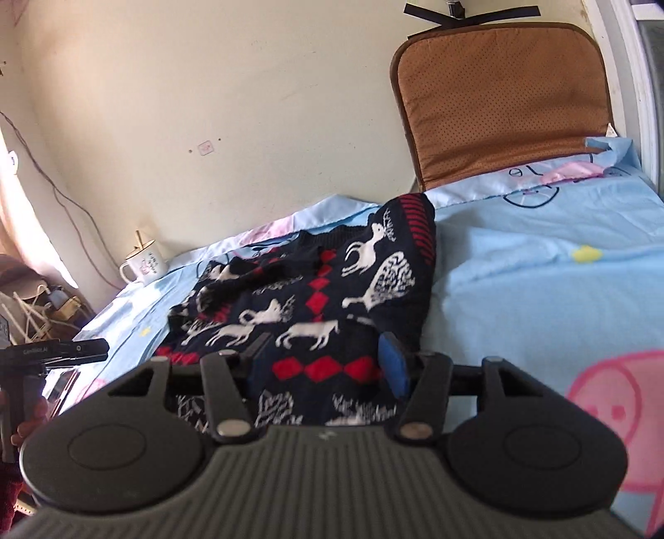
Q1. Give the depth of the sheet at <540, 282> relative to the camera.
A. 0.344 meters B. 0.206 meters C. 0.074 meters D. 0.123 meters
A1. B. 0.206 meters

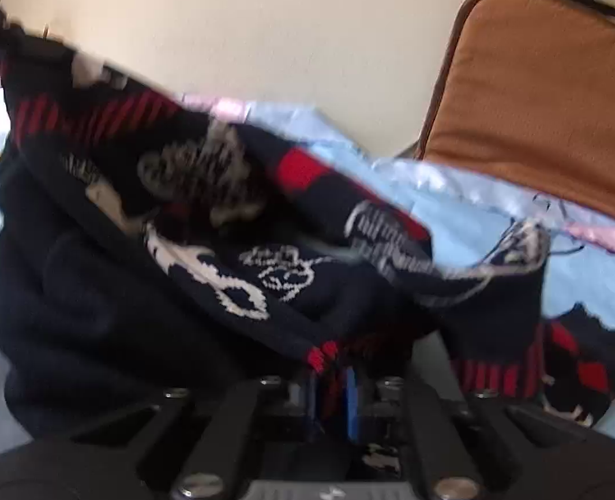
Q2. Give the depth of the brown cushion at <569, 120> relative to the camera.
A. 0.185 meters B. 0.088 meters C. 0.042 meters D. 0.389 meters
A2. D. 0.389 meters

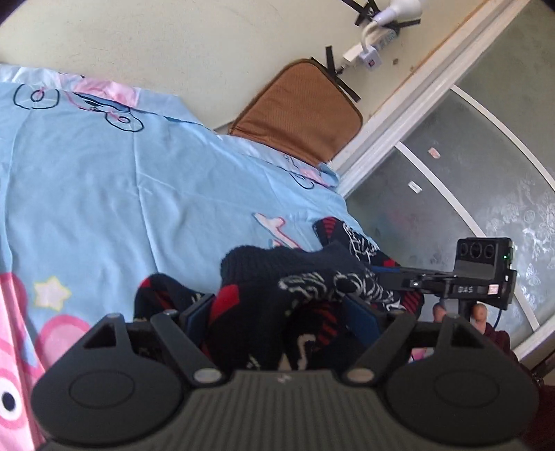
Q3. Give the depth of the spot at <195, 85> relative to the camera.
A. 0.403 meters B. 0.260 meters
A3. A. 0.403 meters

